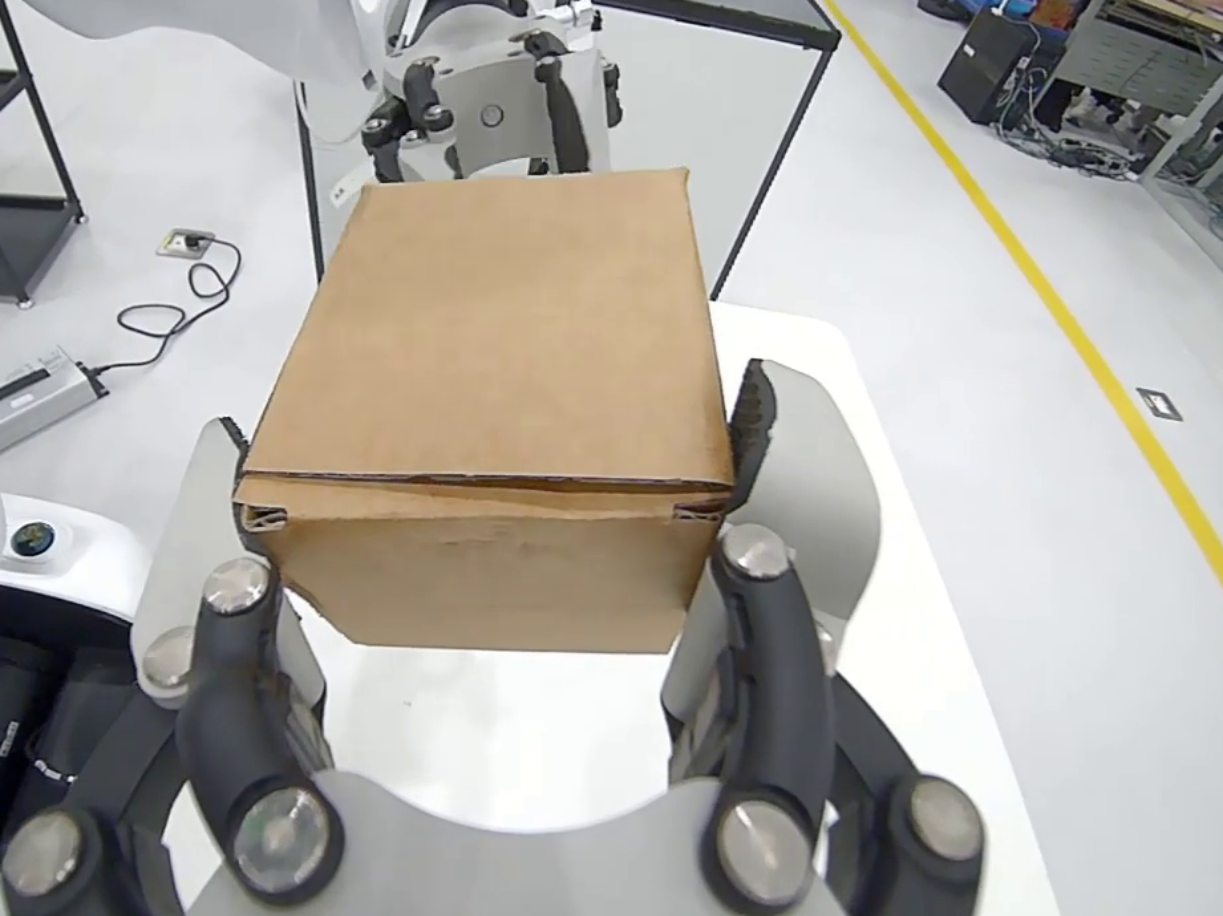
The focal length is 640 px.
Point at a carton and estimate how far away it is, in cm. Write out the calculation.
Location: (495, 359)
Endpoints: (264, 411), (724, 411)
Size in pixels = 724 - 264 = 460 px
Real size ≈ 7.8 cm
Depth = focal length * real size / size in pixels = 640 * 7.8 / 460 = 10.9 cm
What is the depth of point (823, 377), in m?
0.71
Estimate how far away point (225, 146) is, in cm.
191.3
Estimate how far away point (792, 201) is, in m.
2.21
